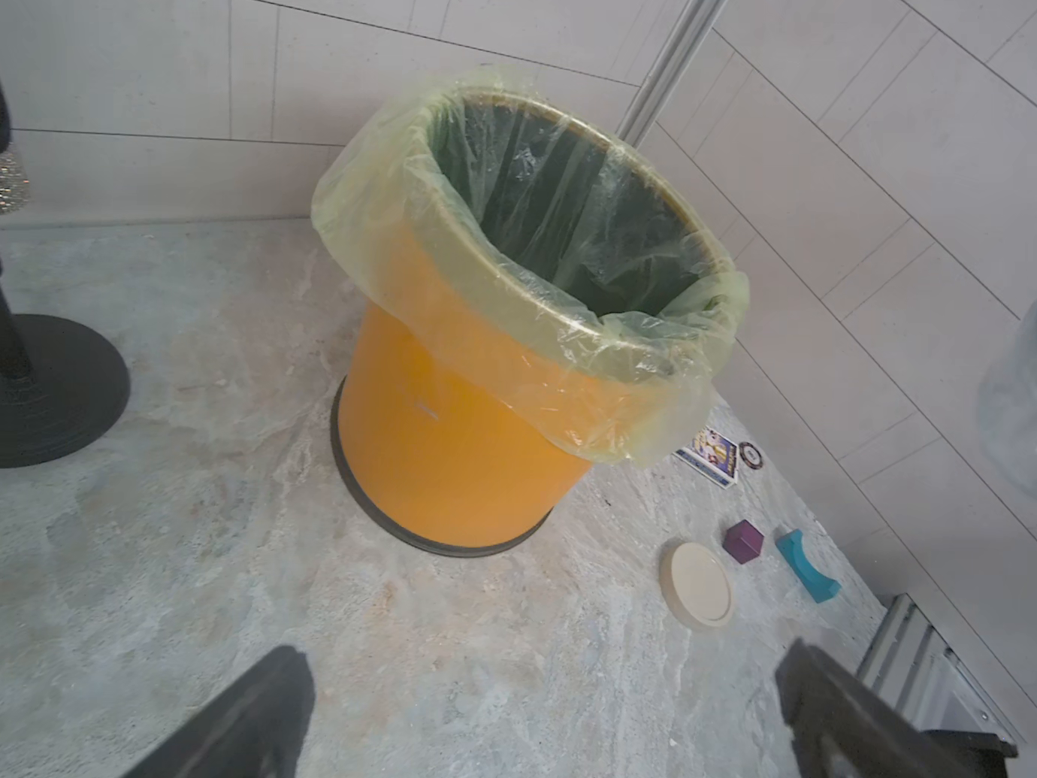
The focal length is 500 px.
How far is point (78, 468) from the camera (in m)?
0.340
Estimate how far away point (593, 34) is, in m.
0.640
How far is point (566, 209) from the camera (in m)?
0.414
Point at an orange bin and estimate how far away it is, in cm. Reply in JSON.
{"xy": [443, 440], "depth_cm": 32.7}
